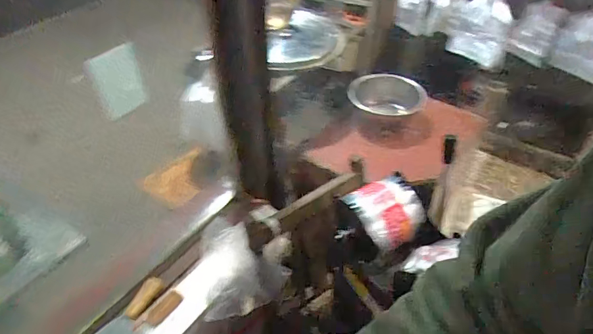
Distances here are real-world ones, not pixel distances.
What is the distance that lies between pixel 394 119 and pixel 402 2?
1.120 m

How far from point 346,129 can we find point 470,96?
1.163 metres

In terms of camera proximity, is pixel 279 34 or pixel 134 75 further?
pixel 279 34

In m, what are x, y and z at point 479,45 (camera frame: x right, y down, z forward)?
(0.885, -0.590, 2.003)

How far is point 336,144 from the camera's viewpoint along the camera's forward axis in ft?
4.087

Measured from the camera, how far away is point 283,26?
1319mm

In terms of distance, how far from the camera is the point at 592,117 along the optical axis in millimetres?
2083

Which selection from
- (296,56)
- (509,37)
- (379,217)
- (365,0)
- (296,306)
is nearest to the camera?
(379,217)

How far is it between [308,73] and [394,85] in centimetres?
33.4

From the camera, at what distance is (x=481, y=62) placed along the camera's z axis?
202.5 cm

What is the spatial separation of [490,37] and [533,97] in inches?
14.82

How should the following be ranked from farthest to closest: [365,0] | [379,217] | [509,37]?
[365,0] → [509,37] → [379,217]

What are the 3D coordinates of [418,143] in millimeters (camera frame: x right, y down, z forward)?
(373, -73, 1268)

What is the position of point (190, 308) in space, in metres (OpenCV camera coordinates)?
(-0.245, 0.326, 0.958)

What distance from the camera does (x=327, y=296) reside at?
1.144 meters

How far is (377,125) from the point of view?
1.252 metres

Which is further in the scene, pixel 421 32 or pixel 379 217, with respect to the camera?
pixel 421 32

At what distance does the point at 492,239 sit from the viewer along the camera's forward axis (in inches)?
15.20

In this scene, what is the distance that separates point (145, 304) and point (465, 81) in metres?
1.795

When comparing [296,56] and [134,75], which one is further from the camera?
[296,56]

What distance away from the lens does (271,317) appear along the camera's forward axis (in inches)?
44.27

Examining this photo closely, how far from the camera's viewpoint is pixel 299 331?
1138 millimetres

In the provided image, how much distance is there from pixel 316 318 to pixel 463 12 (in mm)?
1638
